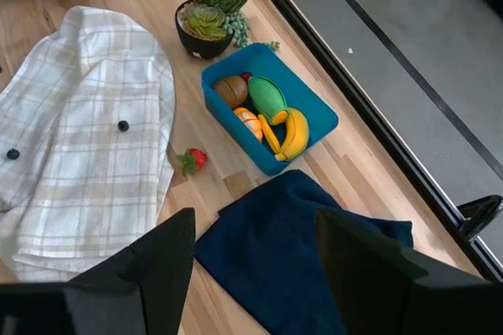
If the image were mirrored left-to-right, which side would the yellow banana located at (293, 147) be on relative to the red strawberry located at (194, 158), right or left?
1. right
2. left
2. left
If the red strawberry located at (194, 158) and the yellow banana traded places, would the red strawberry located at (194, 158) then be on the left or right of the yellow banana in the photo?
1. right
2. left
1. right
